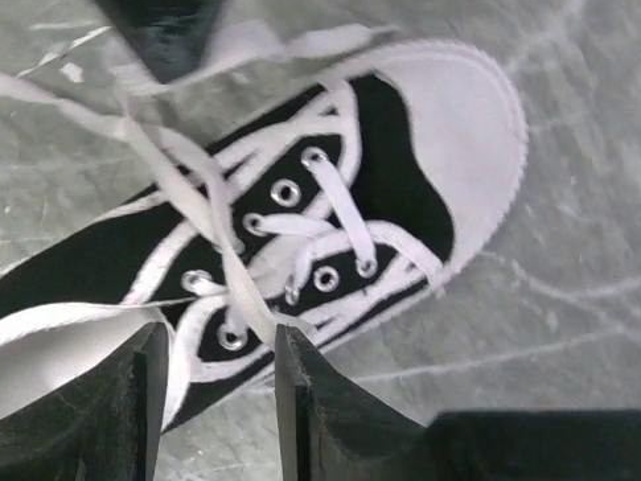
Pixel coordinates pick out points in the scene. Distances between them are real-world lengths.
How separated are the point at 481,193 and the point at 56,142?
0.164 meters

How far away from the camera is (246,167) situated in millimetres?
186

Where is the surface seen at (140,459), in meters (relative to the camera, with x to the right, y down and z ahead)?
(-0.034, 0.041, 0.103)

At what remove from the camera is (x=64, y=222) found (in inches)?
8.70

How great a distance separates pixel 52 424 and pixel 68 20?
0.190m

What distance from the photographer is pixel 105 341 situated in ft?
0.570

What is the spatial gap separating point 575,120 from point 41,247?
0.232m

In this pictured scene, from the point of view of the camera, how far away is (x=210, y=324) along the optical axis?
0.558ft

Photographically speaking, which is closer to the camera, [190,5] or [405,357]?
[190,5]

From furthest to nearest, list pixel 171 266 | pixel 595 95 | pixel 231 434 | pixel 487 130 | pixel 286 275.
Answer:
pixel 595 95 > pixel 231 434 > pixel 487 130 > pixel 286 275 > pixel 171 266

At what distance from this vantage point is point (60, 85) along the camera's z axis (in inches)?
8.53

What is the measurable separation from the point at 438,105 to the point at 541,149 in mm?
76

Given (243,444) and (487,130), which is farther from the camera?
(243,444)

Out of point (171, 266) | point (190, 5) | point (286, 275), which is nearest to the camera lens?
point (190, 5)

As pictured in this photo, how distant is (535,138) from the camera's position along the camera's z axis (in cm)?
26.1

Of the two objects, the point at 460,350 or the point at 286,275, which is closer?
the point at 286,275

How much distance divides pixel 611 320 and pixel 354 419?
23.2 cm

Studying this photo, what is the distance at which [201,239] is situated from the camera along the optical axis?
168mm

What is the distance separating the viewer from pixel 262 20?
232 mm

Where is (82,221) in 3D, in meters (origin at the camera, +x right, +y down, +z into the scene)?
(-0.097, -0.008, 0.223)

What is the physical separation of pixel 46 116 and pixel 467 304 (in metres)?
0.193

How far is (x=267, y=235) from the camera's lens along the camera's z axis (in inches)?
7.25

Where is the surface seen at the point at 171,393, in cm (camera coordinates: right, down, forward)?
(-4.6, 4.6, 16.8)
